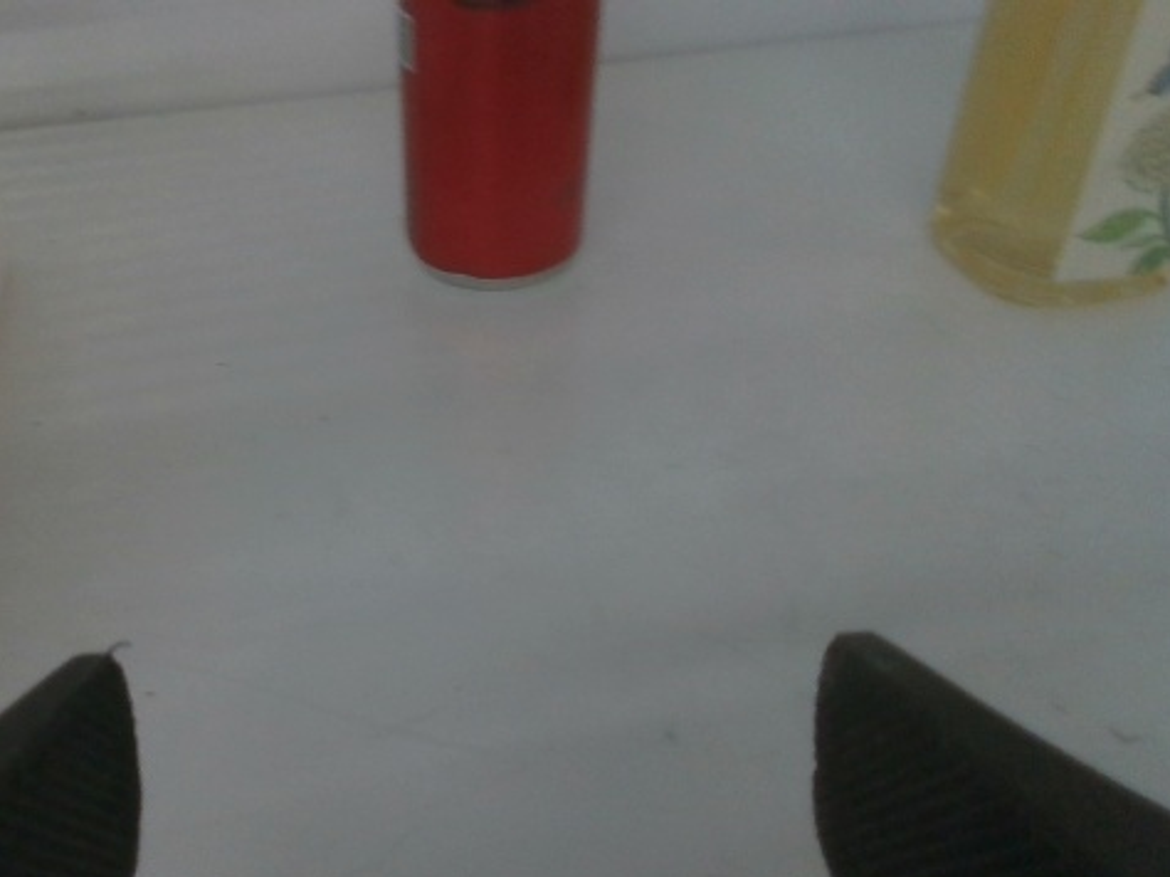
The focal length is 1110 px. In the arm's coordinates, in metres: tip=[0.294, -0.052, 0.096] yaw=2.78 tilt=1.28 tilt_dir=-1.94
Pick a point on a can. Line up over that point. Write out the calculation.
Can: at (499, 137)
Going straight down, the gripper lands: below the image
Offset right in the image ≈ 0.018 m
Offset up in the image ≈ 0.219 m
Image right, in the arm's axes = (cos(yaw), sin(yaw)) = (cos(2.78), sin(2.78)) = (-0.935, 0.354)
Image up, in the arm's axes = (-sin(yaw), cos(yaw)) = (-0.354, -0.935)
Move = offset right * image right + offset up * image up = 0.018 * (-0.935, 0.354) + 0.219 * (-0.354, -0.935) = (-0.094, -0.198) m
Goal = tip + move = (0.294, -0.052) + (-0.094, -0.198) = (0.200, -0.250) m
Distance to move = sqrt((-0.094)^2 + (-0.198)^2) = 0.219 m
Lined up already (within 0.02 m)? 0.219 >= 0.02, so no
